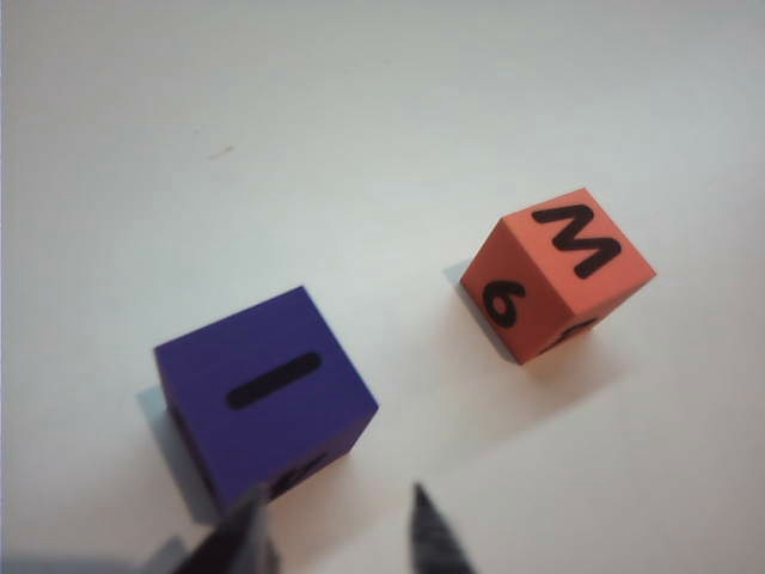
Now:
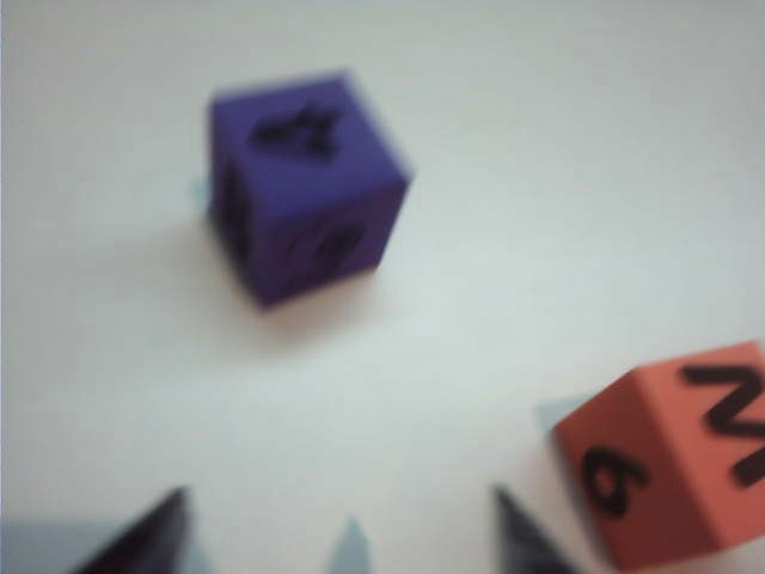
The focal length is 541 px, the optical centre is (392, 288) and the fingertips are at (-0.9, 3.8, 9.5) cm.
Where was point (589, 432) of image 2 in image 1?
[483, 274]
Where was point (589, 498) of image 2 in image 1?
[491, 319]
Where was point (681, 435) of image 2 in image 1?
[539, 256]
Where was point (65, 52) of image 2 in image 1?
out of view
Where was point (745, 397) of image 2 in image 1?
[580, 224]
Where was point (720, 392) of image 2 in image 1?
[562, 223]
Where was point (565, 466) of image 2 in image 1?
[472, 303]
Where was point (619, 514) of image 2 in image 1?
[512, 323]
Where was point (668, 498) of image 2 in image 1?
[538, 299]
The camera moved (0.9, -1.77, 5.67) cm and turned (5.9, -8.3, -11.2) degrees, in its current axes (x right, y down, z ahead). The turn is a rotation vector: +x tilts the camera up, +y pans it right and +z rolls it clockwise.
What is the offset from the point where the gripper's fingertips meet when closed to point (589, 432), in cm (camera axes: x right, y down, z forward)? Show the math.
Match in image 1: (483, 274)
Lens distortion: small
With the camera's turn undone = (483, 274) rotated by (-5.9, 8.3, 11.2) degrees = (562, 357)
Shift in y = 357 - 432 = -75 px
Pixels from centre = 357 - 288 = 69 px
Depth = (focal length × move down - pixels from centre × move ahead) / shift = (541 × (-1.77) - 69 × 5.67) / (-75) = (-957.57 - 391.23) / (-75) = -1348.8 / (-75) = 18.0 cm
Right of the camera = (x - centre x) × depth / focal length = (589 - 392) × 18.0 / 541 = 6.6 cm
Down from the camera = (y - centre y) × depth / focal length = (432 - 288) × 18.0 / 541 = 4.8 cm
Offset = (right, down, depth) - fingertips = (6.6, 4.8, 18.0) - (-0.9, 3.8, 9.5) = (7.5, 1.0, 8.5) cm
Would closing now pinch that exact spot? no
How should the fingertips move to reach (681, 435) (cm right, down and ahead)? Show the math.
Match in image 1: (539, 256)
Lens distortion: small
With the camera's turn undone = (539, 256) rotated by (-5.9, 8.3, 11.2) degrees = (625, 350)
Shift in y = 350 - 435 = -85 px
Pixels from centre = 350 - 288 = 62 px
Depth = (focal length × move down - pixels from centre × move ahead) / shift = (541 × (-1.77) - 62 × 5.67) / (-85) = (-957.57 - 351.54) / (-85) = -1309.11 / (-85) = 15.4 cm
Right of the camera = (x - centre x) × depth / focal length = (681 - 392) × 15.4 / 541 = 8.2 cm
Down from the camera = (y - centre y) × depth / focal length = (435 - 288) × 15.4 / 541 = 4.2 cm
Offset = (right, down, depth) - fingertips = (8.2, 4.2, 15.4) - (-0.9, 3.8, 9.5) = (9.1, 0.4, 5.9) cm
Would closing now pinch that exact spot? no
